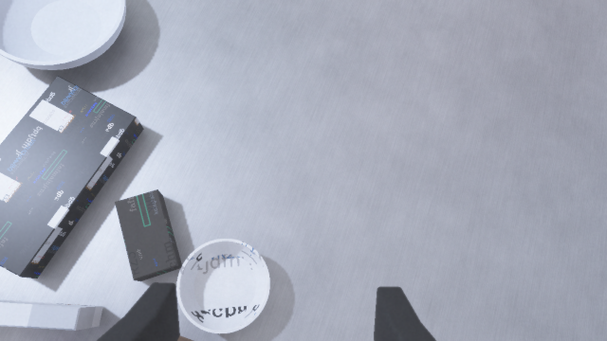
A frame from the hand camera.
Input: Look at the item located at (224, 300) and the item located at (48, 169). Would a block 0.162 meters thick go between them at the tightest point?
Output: no
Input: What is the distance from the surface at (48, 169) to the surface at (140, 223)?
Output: 0.074 meters
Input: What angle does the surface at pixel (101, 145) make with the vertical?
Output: 90°
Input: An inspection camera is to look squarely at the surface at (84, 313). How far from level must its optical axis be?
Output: 0°
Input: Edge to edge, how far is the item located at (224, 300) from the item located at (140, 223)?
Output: 0.003 meters
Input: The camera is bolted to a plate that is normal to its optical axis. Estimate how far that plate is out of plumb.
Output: 71°
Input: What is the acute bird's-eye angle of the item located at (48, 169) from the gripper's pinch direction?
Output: 64°
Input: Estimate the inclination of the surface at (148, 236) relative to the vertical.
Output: 90°
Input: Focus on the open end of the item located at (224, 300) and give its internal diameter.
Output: 0.059 meters
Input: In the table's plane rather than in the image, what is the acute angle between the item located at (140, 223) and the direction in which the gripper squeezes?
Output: 69°
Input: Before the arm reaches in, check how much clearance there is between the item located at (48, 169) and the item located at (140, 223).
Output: 0.022 meters
